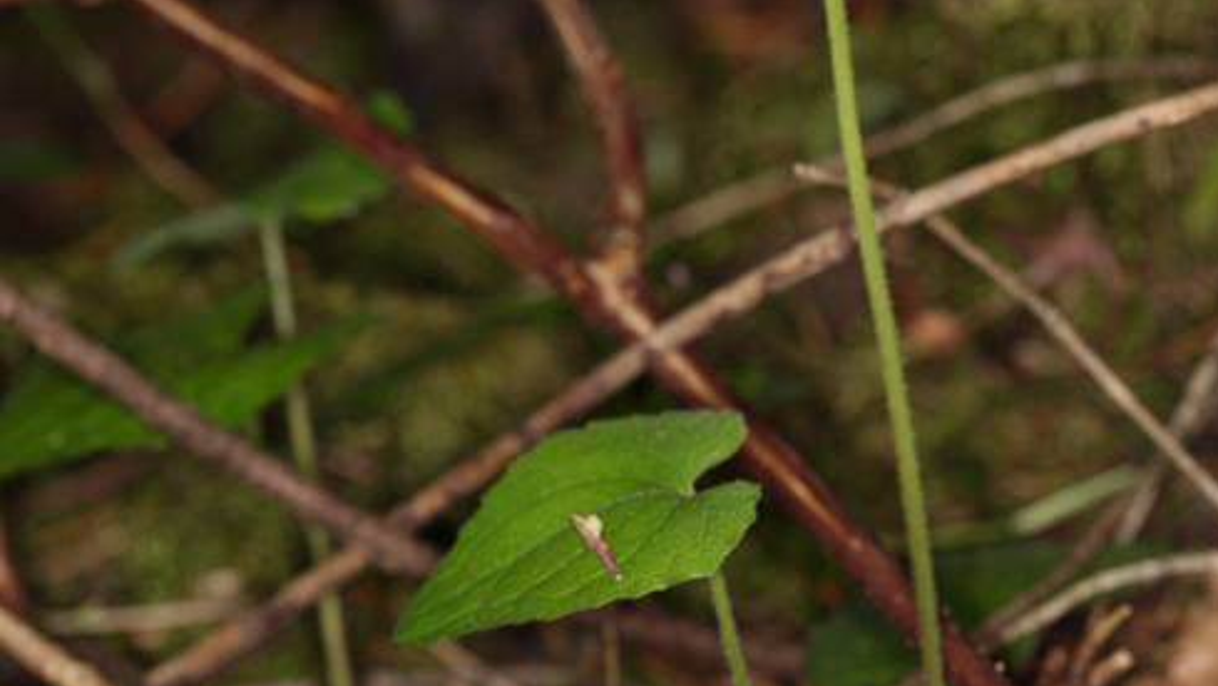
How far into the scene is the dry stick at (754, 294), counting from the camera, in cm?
~19.2 centimetres
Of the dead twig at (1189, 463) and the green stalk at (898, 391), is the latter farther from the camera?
nope
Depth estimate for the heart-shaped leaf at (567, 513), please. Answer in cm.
~15.7 centimetres
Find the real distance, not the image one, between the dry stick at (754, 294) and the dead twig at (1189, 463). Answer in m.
~0.041 metres
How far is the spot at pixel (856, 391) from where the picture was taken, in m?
~0.256 metres
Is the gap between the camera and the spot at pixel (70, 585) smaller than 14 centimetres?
nope
